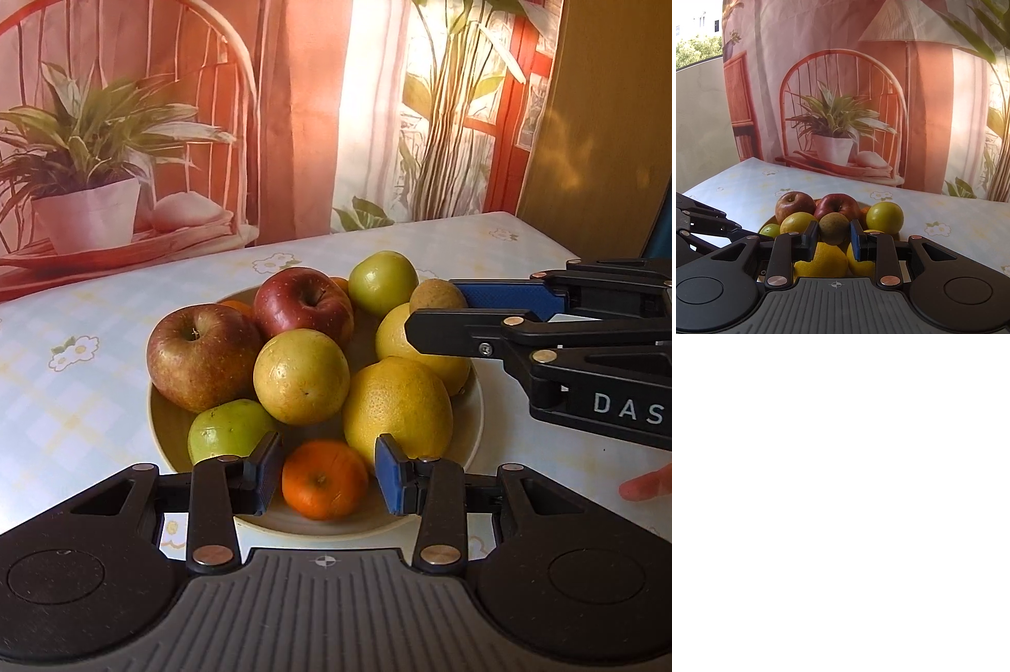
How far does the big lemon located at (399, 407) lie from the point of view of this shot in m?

The camera is 0.170 m from the big lemon located at (399, 407).

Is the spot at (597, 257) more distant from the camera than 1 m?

no

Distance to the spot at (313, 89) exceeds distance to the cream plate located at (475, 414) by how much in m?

0.195 m.

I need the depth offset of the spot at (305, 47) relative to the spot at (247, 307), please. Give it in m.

Looks like 0.103 m.

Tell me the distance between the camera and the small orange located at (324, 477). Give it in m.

That's 0.159 m.

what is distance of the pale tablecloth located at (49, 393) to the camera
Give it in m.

I'd say 0.219 m.

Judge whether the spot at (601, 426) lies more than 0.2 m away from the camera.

no

